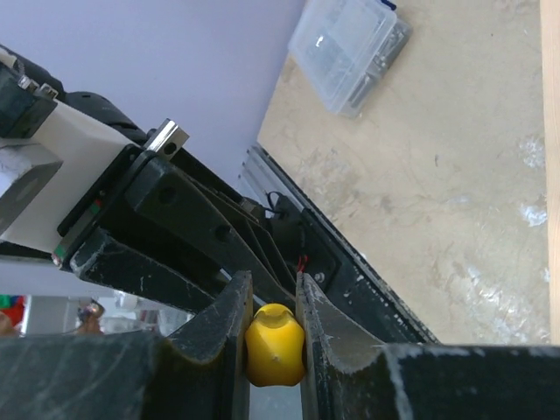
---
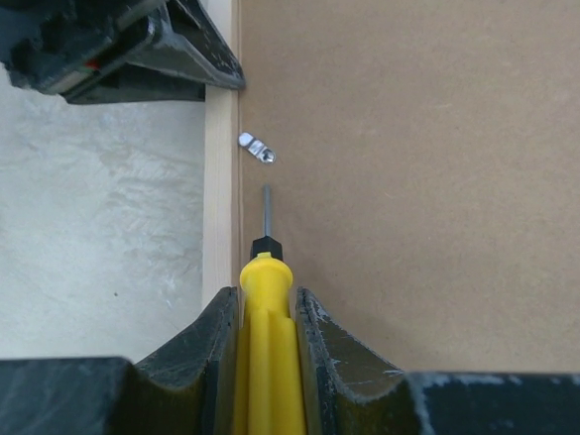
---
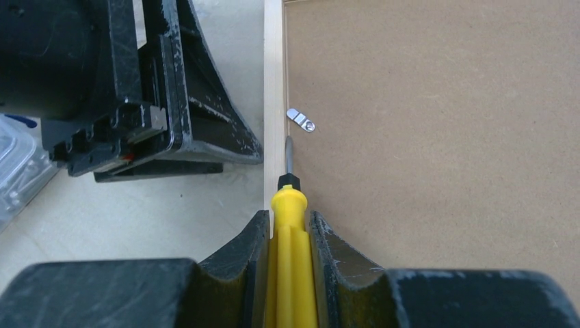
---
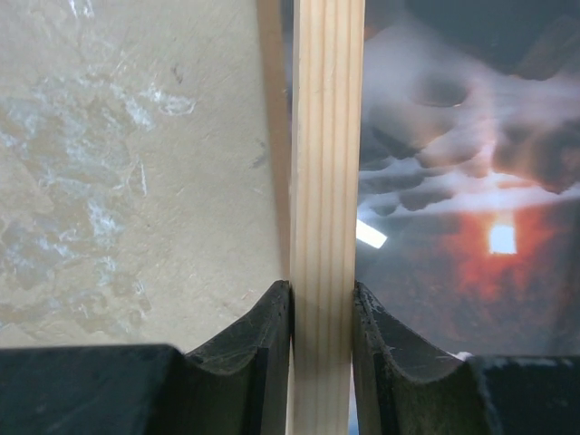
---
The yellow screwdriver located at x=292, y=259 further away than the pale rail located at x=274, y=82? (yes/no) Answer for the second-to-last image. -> no
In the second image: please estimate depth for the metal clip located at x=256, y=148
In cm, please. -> about 22.0cm
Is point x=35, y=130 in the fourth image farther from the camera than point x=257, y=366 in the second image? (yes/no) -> yes
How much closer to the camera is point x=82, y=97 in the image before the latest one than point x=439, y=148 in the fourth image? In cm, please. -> 13.9cm
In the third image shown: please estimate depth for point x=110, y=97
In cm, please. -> about 11.2cm
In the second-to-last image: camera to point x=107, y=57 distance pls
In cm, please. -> about 11.4cm
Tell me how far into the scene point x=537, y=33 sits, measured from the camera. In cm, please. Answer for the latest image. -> about 24.8cm
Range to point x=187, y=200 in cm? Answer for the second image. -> about 23.3cm
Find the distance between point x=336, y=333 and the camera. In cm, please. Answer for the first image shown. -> about 8.4cm
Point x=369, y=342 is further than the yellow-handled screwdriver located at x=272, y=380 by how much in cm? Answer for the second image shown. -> about 8.0cm
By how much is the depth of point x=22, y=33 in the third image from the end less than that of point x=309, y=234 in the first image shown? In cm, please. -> 40.1cm
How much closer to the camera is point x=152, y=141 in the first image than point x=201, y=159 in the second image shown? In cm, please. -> 7.3cm
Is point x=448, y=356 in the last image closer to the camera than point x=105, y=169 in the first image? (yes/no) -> yes
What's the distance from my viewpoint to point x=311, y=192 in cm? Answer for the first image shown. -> about 57.6cm
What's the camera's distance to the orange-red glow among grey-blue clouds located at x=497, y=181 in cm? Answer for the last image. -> about 26.6cm
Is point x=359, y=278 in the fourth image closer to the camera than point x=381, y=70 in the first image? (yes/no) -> yes
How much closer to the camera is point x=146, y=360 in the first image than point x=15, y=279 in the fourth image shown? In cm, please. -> 23.0cm
